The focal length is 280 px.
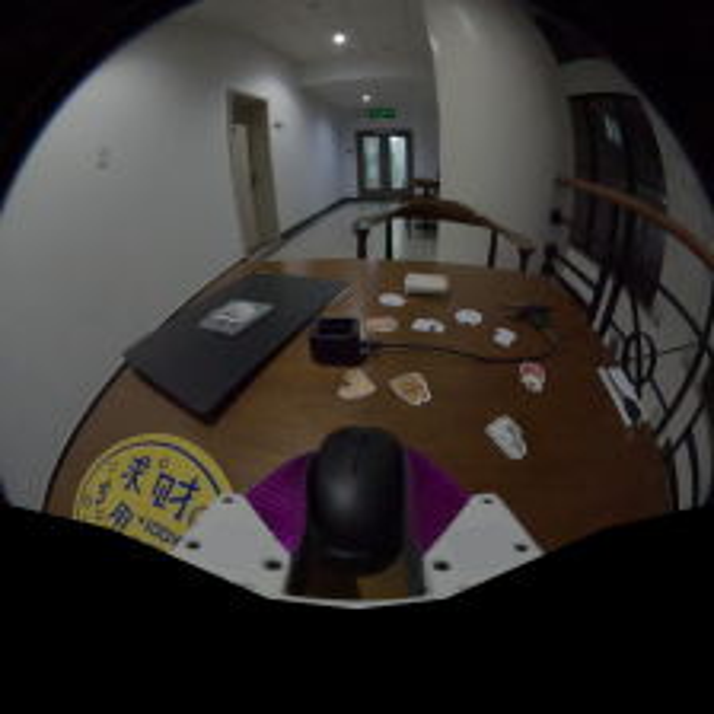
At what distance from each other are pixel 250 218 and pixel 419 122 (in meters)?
4.655

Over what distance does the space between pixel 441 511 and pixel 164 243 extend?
2.228 m

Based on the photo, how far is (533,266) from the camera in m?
1.171

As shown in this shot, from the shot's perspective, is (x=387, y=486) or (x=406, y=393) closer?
(x=387, y=486)

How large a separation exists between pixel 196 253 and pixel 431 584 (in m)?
2.501

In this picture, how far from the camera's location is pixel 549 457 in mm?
184

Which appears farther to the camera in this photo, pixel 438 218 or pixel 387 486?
pixel 438 218

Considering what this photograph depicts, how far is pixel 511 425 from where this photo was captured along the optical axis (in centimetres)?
21.6

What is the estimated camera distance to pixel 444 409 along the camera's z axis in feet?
0.783

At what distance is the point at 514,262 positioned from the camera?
1219mm

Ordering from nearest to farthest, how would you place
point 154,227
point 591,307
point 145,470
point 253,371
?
point 145,470 < point 253,371 < point 591,307 < point 154,227

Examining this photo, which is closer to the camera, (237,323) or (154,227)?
(237,323)

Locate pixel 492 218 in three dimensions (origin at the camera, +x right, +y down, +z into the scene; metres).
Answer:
(0.686, -0.700, 1.172)

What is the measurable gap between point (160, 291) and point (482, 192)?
7.118 ft

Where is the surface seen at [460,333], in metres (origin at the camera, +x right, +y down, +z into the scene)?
(0.129, -0.029, 0.333)

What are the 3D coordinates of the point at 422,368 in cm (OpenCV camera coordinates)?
(6.7, 1.3, 28.5)

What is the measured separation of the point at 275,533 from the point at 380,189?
22.444 ft

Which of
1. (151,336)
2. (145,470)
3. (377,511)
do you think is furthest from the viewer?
(151,336)

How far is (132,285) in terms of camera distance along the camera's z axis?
4.351 feet

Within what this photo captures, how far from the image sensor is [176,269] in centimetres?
175.4

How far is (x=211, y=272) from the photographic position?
7.251 feet

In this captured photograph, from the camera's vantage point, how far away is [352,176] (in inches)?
217.81

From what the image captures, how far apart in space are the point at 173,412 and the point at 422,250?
10.785 ft
